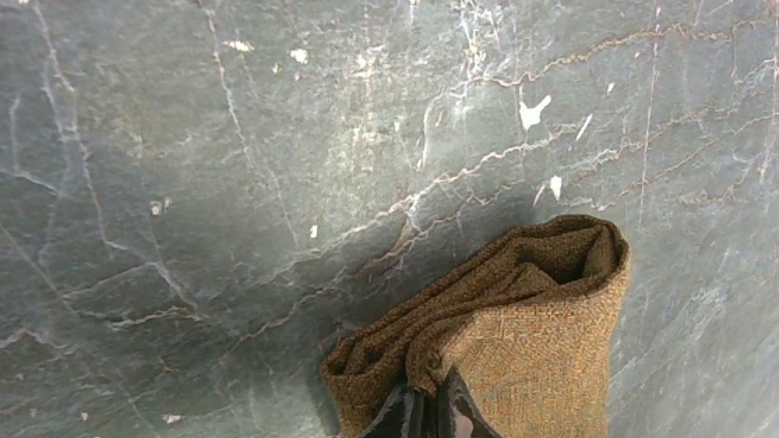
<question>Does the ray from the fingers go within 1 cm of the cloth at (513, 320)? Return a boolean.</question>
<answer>False</answer>
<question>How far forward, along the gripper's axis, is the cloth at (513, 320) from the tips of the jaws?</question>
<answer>The cloth at (513, 320) is 0.008 m ahead.</answer>
